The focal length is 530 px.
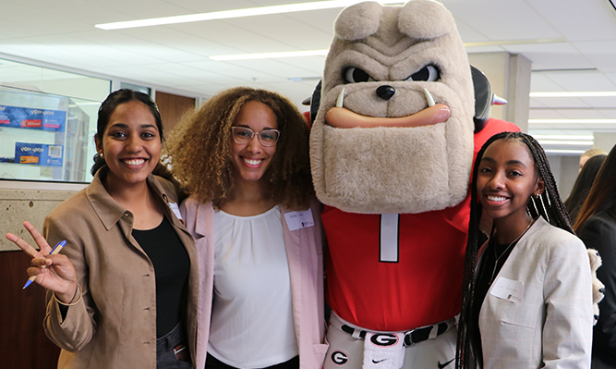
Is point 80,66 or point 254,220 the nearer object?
point 254,220

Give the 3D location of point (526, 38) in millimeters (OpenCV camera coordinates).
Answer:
(2486, -1657, 6070)

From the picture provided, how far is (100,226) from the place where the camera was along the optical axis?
1.63 metres

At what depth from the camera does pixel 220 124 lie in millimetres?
1983

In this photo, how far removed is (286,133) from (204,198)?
1.27ft

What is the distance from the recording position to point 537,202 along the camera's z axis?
154cm

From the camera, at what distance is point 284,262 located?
1.85 m

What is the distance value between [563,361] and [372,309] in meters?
0.60

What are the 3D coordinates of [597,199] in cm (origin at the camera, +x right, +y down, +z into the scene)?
(109, 6, 201)

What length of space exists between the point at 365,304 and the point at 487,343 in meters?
0.43

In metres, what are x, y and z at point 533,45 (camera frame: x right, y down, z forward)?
(2.70, -1.66, 6.40)

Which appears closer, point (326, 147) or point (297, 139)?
point (326, 147)

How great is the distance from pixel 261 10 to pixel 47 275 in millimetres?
4506

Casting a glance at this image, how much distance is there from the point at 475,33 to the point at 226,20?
2743 millimetres

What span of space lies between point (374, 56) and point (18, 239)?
110cm

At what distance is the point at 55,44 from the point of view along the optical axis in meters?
7.44

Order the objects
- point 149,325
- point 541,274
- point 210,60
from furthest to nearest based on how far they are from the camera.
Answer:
point 210,60 → point 149,325 → point 541,274

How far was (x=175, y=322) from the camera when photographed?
180 cm

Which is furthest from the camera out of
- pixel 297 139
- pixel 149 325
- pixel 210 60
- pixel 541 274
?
pixel 210 60

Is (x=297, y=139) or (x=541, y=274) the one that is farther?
(x=297, y=139)

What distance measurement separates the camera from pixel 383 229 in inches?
67.9

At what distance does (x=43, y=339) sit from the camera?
240cm

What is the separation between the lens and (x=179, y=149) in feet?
7.05
